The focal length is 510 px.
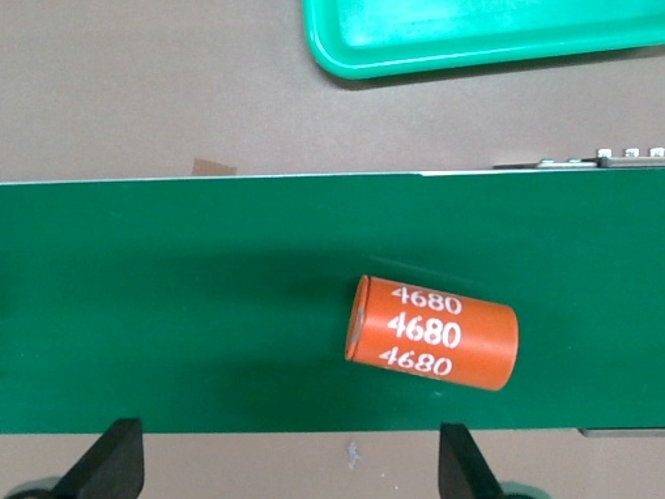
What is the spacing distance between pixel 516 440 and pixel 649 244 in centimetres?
17.4

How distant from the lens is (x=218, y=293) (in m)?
0.28

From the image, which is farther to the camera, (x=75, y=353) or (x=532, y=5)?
(x=532, y=5)

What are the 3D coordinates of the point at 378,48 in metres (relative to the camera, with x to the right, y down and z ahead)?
(0.029, -0.127, 0.319)

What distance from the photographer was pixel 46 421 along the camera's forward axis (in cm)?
29.4

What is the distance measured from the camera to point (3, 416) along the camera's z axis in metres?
0.29

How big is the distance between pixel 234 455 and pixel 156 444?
0.06m

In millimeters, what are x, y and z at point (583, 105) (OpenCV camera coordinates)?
(163, -94, 328)

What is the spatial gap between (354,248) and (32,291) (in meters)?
0.18

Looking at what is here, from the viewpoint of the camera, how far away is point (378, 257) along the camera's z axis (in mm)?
278

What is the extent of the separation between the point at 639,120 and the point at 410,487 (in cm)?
30.1

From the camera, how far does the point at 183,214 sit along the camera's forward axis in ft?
0.90

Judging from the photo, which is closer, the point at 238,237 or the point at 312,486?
the point at 238,237

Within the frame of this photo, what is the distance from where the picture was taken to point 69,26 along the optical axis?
0.33 m

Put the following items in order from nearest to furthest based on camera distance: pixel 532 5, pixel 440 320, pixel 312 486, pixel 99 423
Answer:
pixel 440 320 → pixel 99 423 → pixel 532 5 → pixel 312 486

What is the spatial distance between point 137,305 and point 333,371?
0.384 ft

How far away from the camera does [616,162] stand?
0.882ft

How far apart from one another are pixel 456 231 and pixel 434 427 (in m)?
0.11

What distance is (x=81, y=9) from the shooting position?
323 millimetres

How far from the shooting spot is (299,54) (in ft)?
1.07

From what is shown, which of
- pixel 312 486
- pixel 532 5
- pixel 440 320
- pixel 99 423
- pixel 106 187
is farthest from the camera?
pixel 312 486

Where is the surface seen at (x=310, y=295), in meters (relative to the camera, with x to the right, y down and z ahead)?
(-0.012, 0.026, 0.282)

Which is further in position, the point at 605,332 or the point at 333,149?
the point at 333,149
